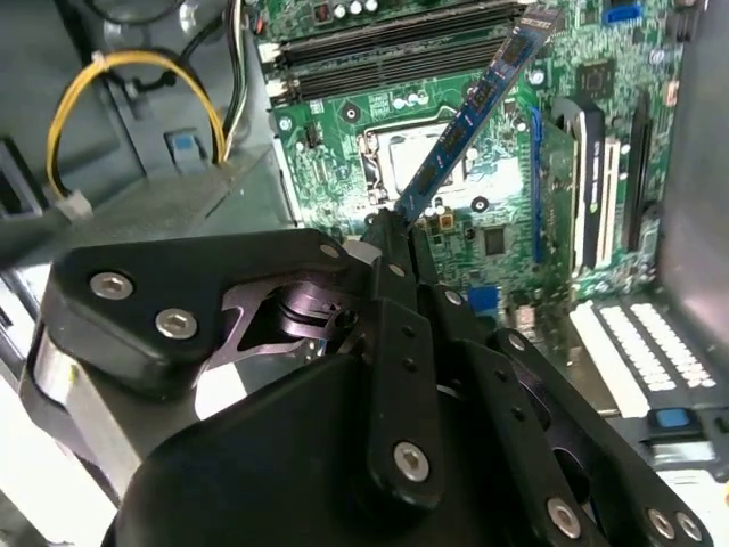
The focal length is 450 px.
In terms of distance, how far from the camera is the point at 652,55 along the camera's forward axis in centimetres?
25.5

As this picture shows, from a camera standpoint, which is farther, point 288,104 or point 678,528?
point 288,104

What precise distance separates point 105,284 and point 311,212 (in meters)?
0.25

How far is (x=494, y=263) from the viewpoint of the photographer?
1.090 ft

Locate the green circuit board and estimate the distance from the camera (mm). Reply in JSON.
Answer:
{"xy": [342, 127], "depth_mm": 291}

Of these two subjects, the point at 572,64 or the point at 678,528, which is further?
the point at 572,64

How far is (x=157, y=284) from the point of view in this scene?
0.260ft

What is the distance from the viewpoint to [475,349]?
10.2 cm

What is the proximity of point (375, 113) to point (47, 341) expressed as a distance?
24.6 cm

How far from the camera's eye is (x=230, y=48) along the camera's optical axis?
26.9 cm

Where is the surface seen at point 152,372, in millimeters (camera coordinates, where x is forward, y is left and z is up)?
(69, 32, -16)

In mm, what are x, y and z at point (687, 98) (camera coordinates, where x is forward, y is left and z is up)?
(260, -189, 100)

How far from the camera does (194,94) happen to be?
29.6 centimetres

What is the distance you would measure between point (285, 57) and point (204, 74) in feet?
0.21

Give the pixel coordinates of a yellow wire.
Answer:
(127,58)

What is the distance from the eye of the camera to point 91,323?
0.07 metres

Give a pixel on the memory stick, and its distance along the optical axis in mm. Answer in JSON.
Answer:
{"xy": [472, 107], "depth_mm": 174}

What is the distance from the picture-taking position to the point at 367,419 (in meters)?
0.07

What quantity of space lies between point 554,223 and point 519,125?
6.6 cm

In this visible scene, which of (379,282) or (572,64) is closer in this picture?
(379,282)
